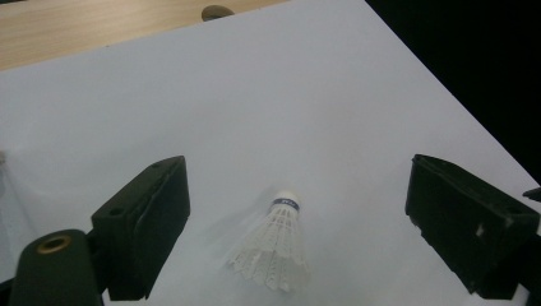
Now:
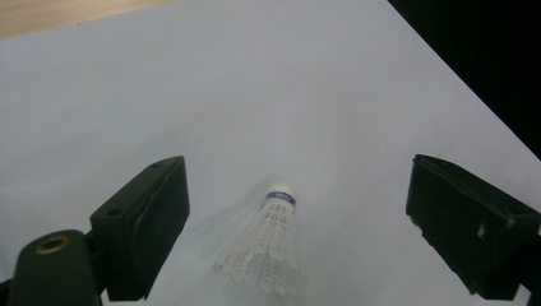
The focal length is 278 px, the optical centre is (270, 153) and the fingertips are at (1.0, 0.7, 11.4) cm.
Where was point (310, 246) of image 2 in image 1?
[313, 247]
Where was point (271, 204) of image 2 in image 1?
[277, 209]
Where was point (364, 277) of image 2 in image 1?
[362, 276]
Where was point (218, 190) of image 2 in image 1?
[229, 196]
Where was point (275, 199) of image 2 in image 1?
[281, 205]
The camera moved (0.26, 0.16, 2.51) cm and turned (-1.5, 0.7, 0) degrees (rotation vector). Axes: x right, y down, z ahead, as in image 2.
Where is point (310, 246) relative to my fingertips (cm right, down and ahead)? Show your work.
In image 1: (313, 247)
Lens distortion: small
Without the rotation = (313, 247) rotated by (1.5, -0.7, 0) degrees = (309, 239)
Disparity in y = 239 - 246 = -7 px, too small to triangulate
Estimated depth ≈ 23.8 cm
Right of the camera = (x - centre x) × depth / focal length = (310 - 270) × 23.8 / 278 = 3.4 cm
Down from the camera = (y - centre y) × depth / focal length = (246 - 153) × 23.8 / 278 = 8.0 cm
From the fingertips = (right, down, depth) - fingertips = (3.4, 8.0, 23.8) - (1.0, 0.7, 11.4) = (2.4, 7.3, 12.4) cm
Between the fingers? no
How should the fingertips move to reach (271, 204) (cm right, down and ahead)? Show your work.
In image 1: (277, 209)
Lens distortion: small
Without the rotation = (277, 209) rotated by (1.5, -0.7, 0) degrees = (274, 201)
Disparity in x = 274 - 271 = 3 px, too small to triangulate
Estimated depth ≈ 22.0 cm
Right of the camera = (x - centre x) × depth / focal length = (271 - 270) × 22.0 / 278 = 0.1 cm
Down from the camera = (y - centre y) × depth / focal length = (204 - 153) × 22.0 / 278 = 4.0 cm
From the fingertips = (right, down, depth) - fingertips = (0.1, 4.0, 22.0) - (1.0, 0.7, 11.4) = (-0.9, 3.3, 10.6) cm
Between the fingers? no
